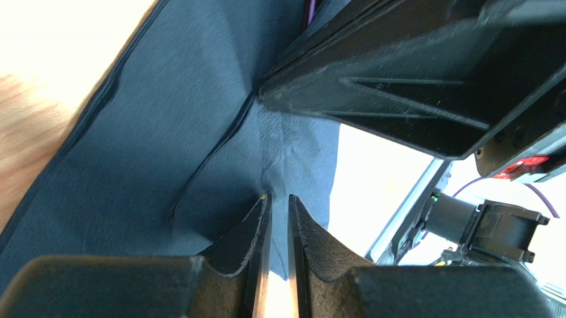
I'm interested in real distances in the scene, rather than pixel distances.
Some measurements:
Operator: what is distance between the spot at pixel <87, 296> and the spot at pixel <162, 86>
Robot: 80 mm
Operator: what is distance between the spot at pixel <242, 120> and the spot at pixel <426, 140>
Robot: 73 mm
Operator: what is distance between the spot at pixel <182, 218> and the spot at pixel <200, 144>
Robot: 31 mm
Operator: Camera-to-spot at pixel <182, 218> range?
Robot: 123 mm
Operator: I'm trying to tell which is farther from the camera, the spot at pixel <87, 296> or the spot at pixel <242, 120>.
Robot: The spot at pixel <242, 120>
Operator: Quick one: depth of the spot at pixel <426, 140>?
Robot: 117 mm
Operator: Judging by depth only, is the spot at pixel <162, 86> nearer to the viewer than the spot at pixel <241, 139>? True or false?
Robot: True
